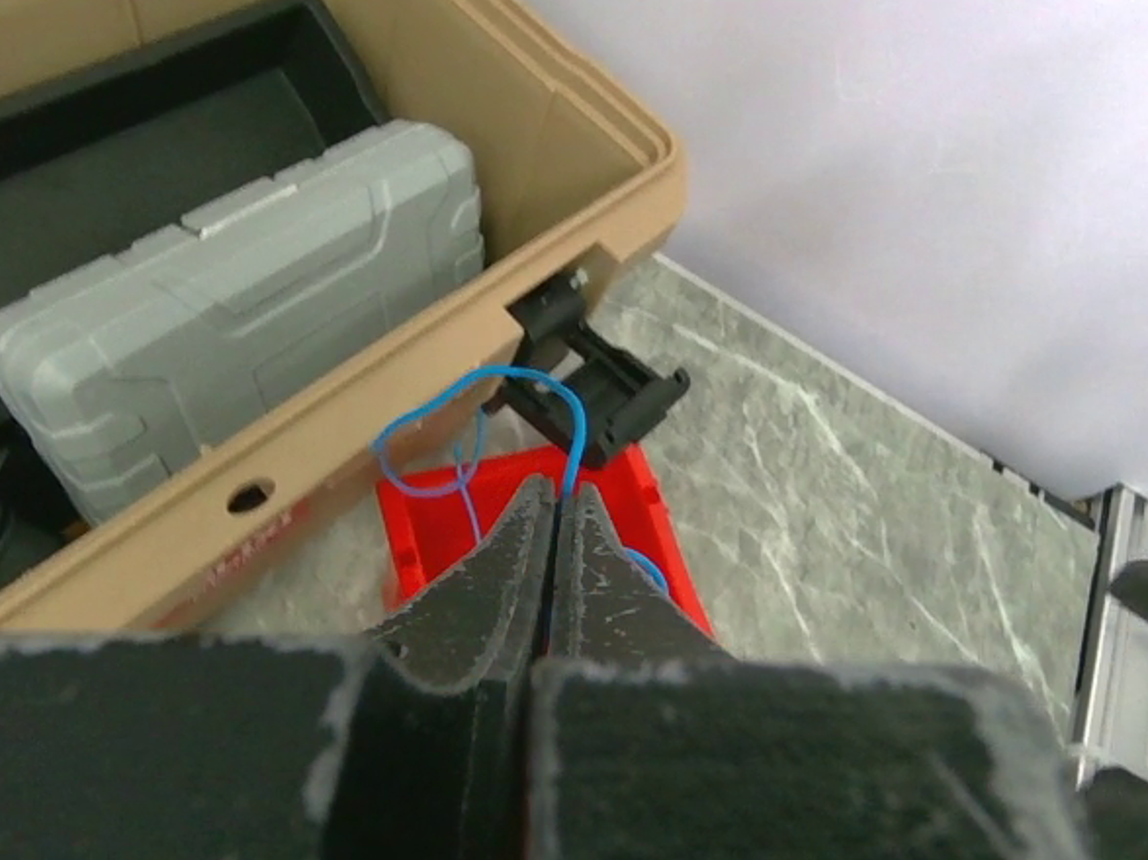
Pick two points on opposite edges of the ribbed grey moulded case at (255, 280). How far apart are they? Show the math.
Physical size ≈ 19.3 cm
Edges: (30, 431), (459, 145)
Size in the image = sqrt((459 - 30)^2 + (431 - 145)^2) = 516 px
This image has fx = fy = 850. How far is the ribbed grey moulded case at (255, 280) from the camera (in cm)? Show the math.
Distance = focal length * physical size / size in the image = 850 * 19.3 / 516 = 31.8 cm
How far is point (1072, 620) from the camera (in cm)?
51.1
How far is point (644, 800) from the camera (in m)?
0.030
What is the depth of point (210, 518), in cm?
23.0
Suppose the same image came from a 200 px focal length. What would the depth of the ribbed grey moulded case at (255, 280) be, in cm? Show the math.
Distance = focal length * physical size / size in the image = 200 * 19.3 / 516 = 7.5 cm
